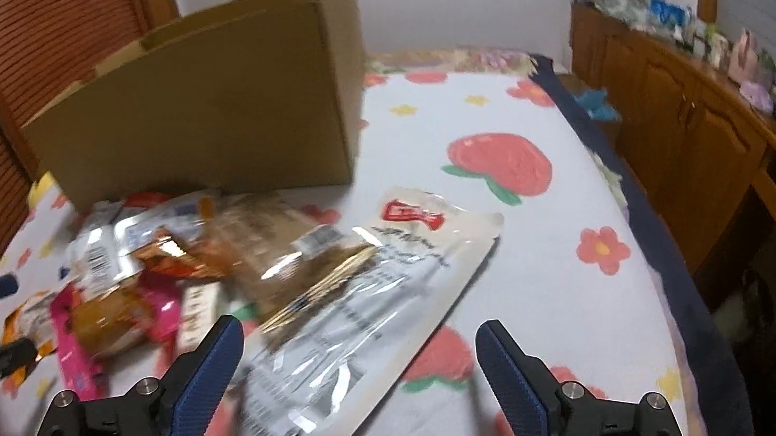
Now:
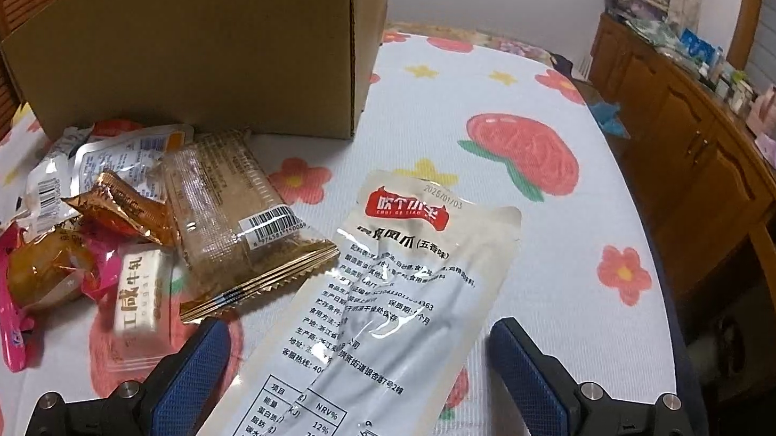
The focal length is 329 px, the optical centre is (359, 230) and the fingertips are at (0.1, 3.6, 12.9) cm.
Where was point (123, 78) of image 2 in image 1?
[149, 157]
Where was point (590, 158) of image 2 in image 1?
[561, 156]
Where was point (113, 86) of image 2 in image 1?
[140, 164]
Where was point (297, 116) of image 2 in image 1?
[303, 170]
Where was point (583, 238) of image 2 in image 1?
[561, 226]
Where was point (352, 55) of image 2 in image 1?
[339, 112]
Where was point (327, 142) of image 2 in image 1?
[331, 188]
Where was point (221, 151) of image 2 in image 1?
[257, 205]
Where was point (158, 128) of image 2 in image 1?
[187, 195]
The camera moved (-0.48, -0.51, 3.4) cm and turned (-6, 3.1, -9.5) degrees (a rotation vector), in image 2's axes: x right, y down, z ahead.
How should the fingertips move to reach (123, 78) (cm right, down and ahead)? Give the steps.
Same point in image 1: (149, 157)
Lens distortion: too large to triangulate
Estimated depth ≈ 14.8 cm
Right of the camera ≈ -14.6 cm
Down from the camera ≈ -9.4 cm
Offset = (right, down, depth) - fingertips = (-14.6, -9.4, 14.8) - (0.1, 3.6, 12.9) = (-14.7, -13.0, 1.9) cm
Would closing now pinch that exact spot? no
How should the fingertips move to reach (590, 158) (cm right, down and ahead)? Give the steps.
Same point in image 1: (561, 156)
Lens distortion: too large to triangulate
Estimated depth ≈ 17.7 cm
Right of the camera ≈ 15.5 cm
Down from the camera ≈ -4.8 cm
Offset = (right, down, depth) - fingertips = (15.5, -4.8, 17.7) - (0.1, 3.6, 12.9) = (15.4, -8.4, 4.8) cm
Would closing now pinch that exact spot? no
